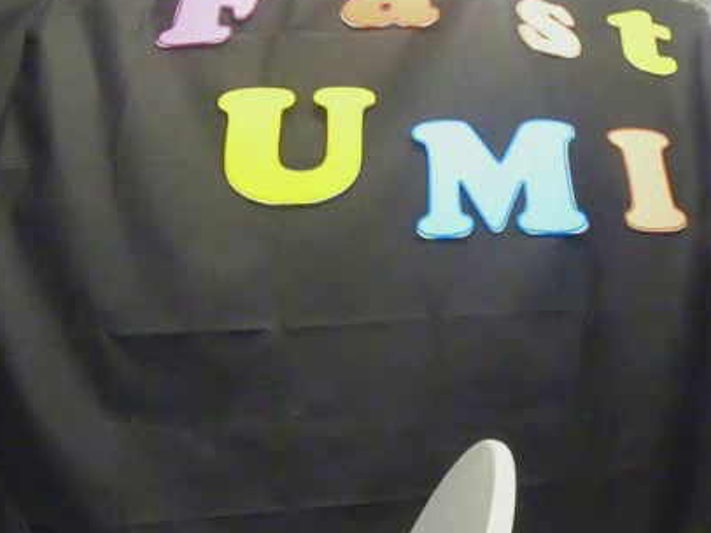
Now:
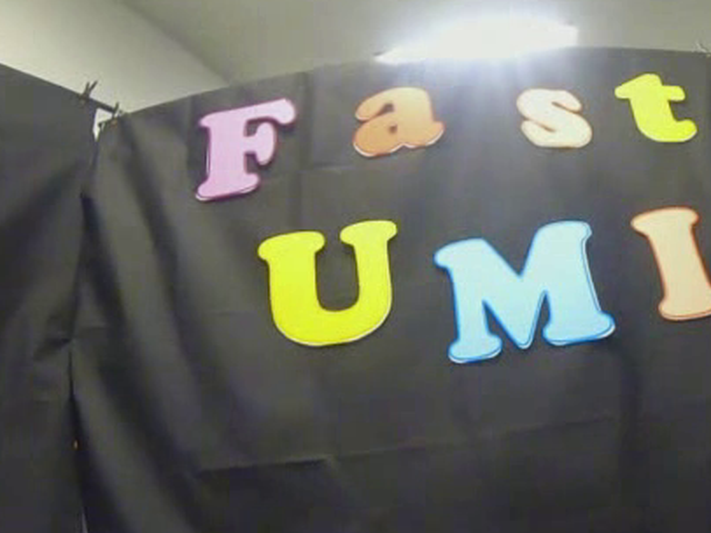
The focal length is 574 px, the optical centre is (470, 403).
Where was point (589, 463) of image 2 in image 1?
[544, 359]
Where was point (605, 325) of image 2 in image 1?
[579, 221]
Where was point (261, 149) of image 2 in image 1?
[240, 5]
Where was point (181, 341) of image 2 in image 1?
[114, 189]
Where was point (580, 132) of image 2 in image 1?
[571, 45]
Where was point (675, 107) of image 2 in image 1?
[660, 44]
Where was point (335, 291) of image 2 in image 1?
[299, 151]
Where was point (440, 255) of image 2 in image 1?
[418, 130]
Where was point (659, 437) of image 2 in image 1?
[611, 342]
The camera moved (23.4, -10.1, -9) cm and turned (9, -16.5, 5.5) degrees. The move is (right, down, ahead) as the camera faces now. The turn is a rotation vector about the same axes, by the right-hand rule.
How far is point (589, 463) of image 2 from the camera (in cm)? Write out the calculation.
Same point in image 1: (544, 359)
Lens distortion: too large to triangulate
Depth ≈ 120.0 cm
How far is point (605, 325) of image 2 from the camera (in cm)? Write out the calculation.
Same point in image 1: (579, 221)
Lens distortion: too large to triangulate
Depth ≈ 126.1 cm
